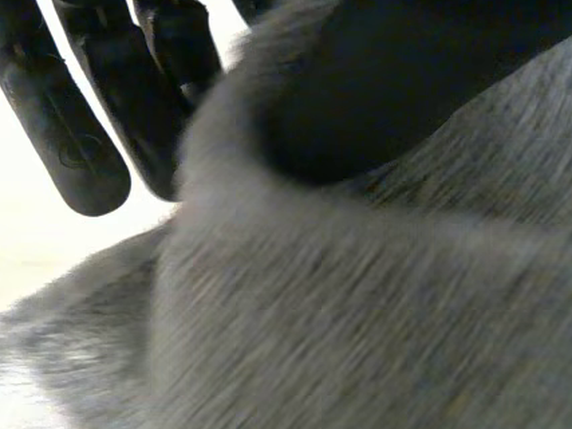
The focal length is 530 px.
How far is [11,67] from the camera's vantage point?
0.112 meters

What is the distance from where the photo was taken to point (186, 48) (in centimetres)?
13.5

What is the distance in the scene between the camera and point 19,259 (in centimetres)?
50.4

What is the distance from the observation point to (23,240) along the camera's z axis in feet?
1.679

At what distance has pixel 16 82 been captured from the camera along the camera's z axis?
113mm

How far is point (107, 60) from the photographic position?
0.123 m

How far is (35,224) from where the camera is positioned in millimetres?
518
